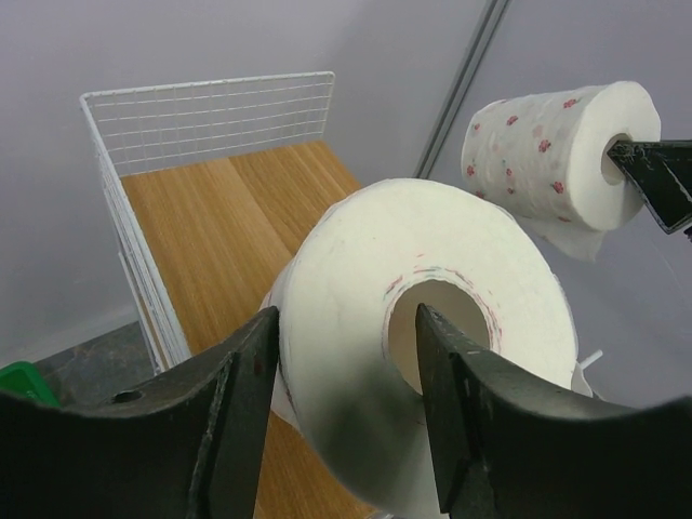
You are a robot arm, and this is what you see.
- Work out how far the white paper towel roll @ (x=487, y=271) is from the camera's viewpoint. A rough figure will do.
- 15 centimetres.
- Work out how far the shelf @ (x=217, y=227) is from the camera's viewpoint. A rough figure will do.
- 31 centimetres.
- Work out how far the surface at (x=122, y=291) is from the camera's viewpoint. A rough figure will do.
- 67 centimetres.
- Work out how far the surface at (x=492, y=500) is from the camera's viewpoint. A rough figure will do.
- 7 centimetres.
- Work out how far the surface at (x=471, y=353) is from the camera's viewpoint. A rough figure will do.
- 10 centimetres.
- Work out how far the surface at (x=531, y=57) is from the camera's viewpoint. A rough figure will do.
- 73 centimetres.
